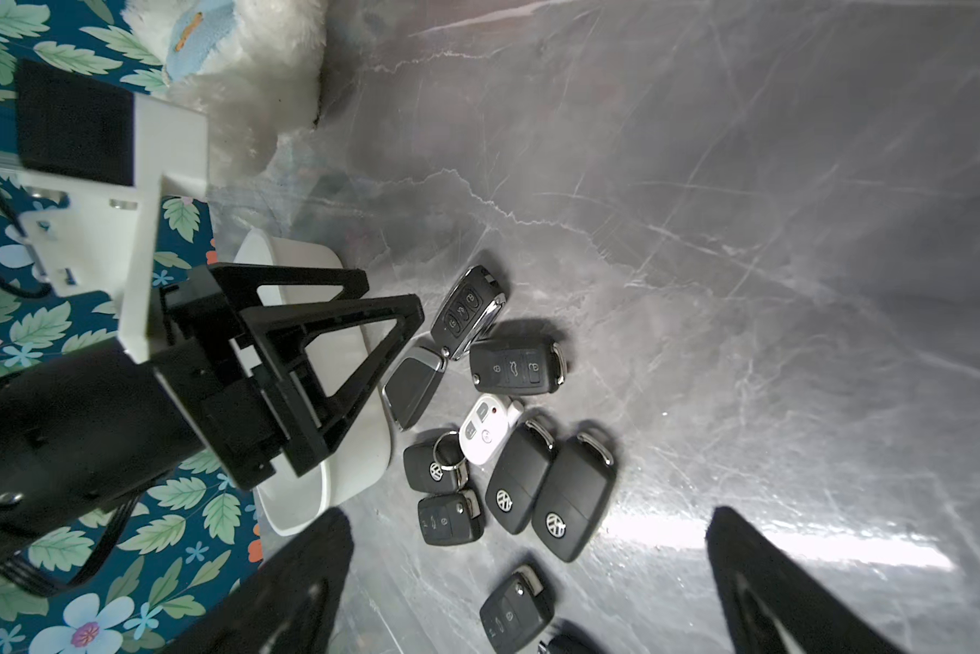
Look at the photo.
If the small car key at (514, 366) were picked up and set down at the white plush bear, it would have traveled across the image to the left.
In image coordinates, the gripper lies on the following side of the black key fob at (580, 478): left.
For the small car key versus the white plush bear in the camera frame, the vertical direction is down.
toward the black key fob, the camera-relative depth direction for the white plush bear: closer
